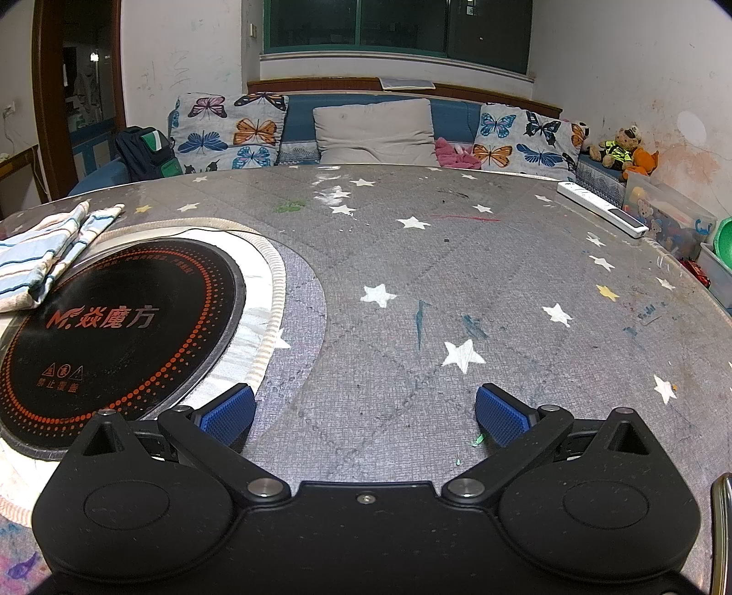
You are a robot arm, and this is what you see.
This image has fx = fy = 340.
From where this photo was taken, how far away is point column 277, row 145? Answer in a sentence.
The distance between the lens and point column 277, row 145 is 59.8 in.
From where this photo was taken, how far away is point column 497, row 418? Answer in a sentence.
The distance between the lens and point column 497, row 418 is 4.2 in.
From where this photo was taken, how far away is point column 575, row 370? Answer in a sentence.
The distance between the lens and point column 575, row 370 is 6.4 in.
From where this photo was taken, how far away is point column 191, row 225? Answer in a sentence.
The distance between the lens and point column 191, row 225 is 11.7 in.
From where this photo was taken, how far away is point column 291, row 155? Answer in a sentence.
The distance between the lens and point column 291, row 155 is 62.2 in.
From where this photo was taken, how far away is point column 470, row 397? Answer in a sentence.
The distance between the lens and point column 470, row 397 is 5.9 in.
